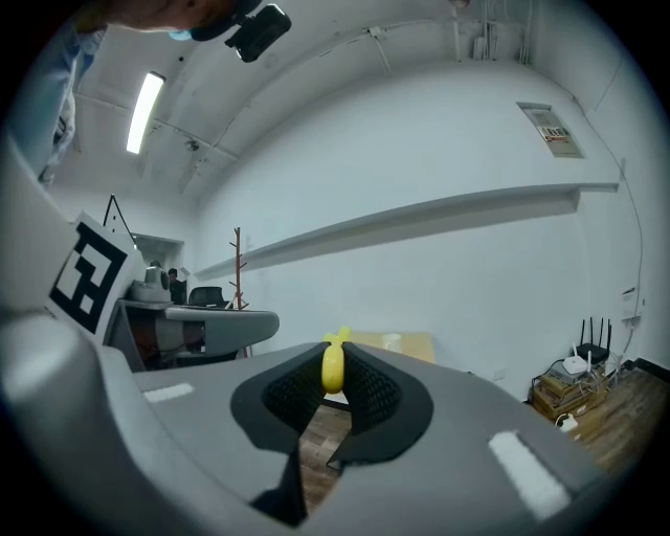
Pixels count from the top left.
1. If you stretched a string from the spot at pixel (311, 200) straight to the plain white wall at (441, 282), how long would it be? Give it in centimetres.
104.0
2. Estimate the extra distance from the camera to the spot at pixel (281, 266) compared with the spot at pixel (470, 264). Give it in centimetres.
65.8
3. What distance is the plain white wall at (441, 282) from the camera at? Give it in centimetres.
83.5
